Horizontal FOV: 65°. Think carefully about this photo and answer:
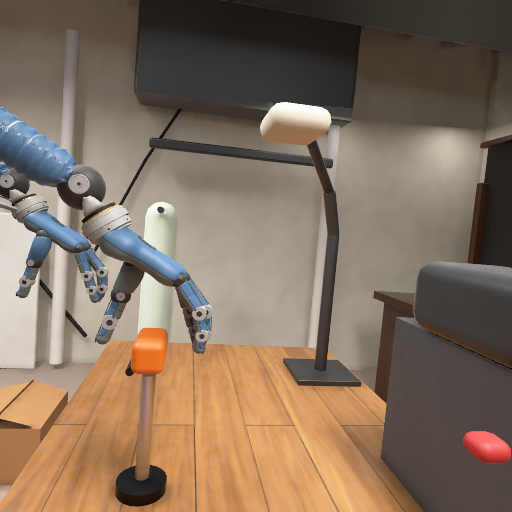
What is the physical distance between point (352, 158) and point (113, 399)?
10.407 feet

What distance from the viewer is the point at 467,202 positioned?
3.979m

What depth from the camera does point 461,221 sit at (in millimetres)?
3986

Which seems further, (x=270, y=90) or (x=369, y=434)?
(x=270, y=90)

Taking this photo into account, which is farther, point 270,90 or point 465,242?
point 465,242

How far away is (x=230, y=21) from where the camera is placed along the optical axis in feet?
10.380

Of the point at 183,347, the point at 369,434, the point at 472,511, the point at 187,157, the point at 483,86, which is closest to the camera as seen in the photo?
the point at 472,511

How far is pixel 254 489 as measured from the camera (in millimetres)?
844

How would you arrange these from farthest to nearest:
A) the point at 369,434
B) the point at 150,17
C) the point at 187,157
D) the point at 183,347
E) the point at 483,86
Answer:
the point at 483,86, the point at 187,157, the point at 150,17, the point at 183,347, the point at 369,434

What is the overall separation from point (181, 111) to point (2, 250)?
1.833 m

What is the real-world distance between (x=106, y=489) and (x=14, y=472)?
4.807 feet

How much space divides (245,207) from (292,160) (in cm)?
62.2

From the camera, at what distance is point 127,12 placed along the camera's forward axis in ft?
10.950

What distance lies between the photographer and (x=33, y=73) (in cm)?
326.1

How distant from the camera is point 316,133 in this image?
3.682ft

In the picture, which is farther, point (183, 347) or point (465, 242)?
point (465, 242)

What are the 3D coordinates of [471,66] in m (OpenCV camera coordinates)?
(2.076, -1.825, 3.869)

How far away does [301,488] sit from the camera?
86.1 centimetres

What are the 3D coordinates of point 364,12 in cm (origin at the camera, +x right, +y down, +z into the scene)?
(75.3, -169.0, 278.8)

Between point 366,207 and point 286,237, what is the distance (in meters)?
0.826

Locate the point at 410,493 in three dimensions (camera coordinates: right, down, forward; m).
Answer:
(0.334, 0.514, 0.869)

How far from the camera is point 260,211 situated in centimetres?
365.3

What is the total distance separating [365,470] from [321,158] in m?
0.929
